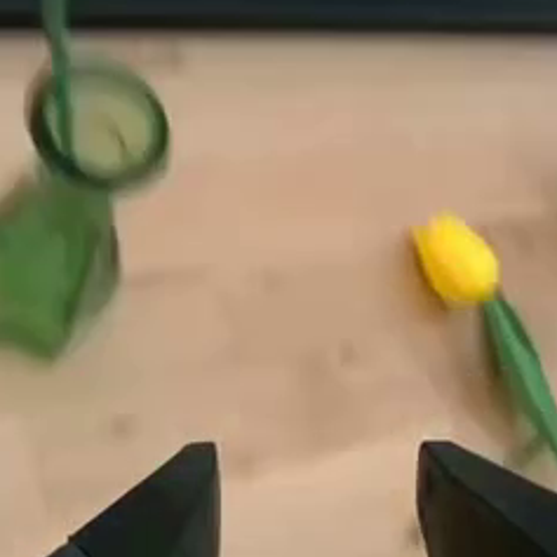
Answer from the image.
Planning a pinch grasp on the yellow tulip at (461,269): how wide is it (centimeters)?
Close to 3.2 cm.
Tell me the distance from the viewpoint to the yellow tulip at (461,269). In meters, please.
About 0.364 m.
